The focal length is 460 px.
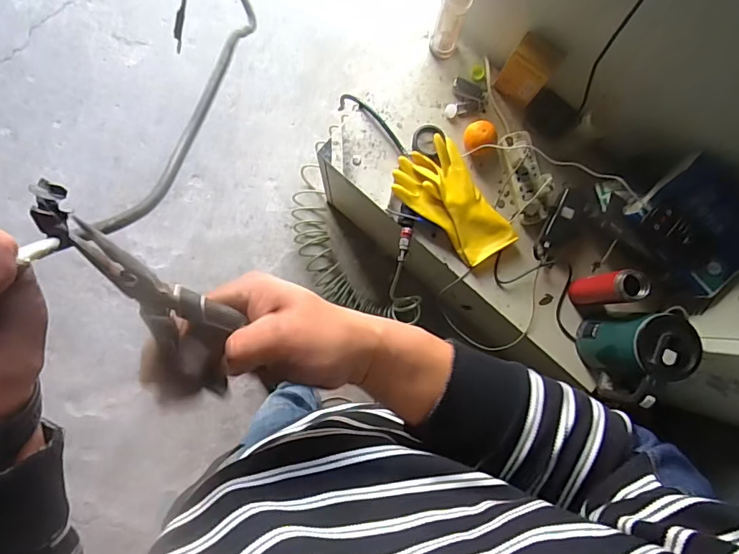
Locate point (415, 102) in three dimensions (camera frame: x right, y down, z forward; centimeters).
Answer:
(9.3, -35.8, 94.5)

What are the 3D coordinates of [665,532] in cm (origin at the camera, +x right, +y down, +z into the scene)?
(16.4, 14.1, 25.5)

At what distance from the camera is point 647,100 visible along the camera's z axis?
78.6 centimetres

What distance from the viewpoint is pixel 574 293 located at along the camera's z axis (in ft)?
2.757

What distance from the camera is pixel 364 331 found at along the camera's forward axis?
12.18 inches

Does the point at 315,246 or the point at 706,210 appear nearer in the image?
the point at 706,210

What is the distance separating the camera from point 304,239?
1.211 m

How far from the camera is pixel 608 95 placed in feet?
2.687

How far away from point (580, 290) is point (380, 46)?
3.082 feet

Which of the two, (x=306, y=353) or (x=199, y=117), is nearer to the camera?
(x=306, y=353)

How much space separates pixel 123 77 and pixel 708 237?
4.528 ft

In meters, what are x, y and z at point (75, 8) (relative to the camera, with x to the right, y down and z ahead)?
(-0.790, -0.722, 1.239)

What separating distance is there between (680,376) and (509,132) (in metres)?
0.531

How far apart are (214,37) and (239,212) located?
1.628 ft

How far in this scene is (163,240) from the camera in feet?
4.000

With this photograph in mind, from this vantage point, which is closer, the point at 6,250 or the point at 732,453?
the point at 6,250

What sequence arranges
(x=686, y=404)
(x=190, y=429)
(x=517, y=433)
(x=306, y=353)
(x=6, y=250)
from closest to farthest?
(x=6, y=250), (x=306, y=353), (x=517, y=433), (x=686, y=404), (x=190, y=429)

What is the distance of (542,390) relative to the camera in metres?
0.341

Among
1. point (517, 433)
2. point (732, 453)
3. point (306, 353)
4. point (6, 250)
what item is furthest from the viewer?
point (732, 453)

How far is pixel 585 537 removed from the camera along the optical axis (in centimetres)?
25.4

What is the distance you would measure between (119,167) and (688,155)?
1.277 meters

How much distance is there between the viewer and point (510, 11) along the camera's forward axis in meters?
0.849

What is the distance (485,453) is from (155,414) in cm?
101.8
